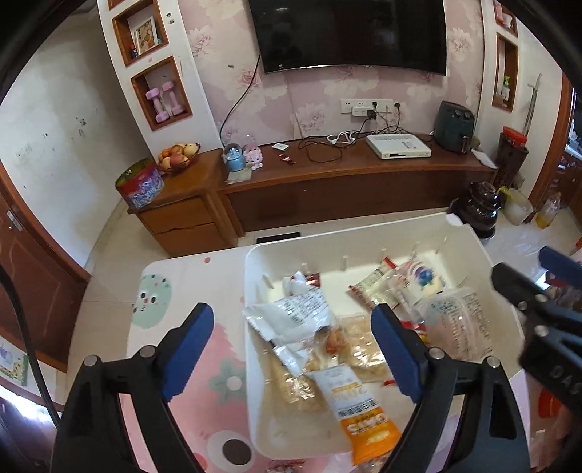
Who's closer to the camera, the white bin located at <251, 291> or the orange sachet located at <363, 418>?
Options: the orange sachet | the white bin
the orange sachet
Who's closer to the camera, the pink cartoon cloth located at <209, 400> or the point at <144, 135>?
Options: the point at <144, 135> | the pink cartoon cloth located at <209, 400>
the pink cartoon cloth located at <209, 400>
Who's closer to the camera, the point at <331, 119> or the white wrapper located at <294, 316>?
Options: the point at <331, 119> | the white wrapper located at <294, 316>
the white wrapper located at <294, 316>
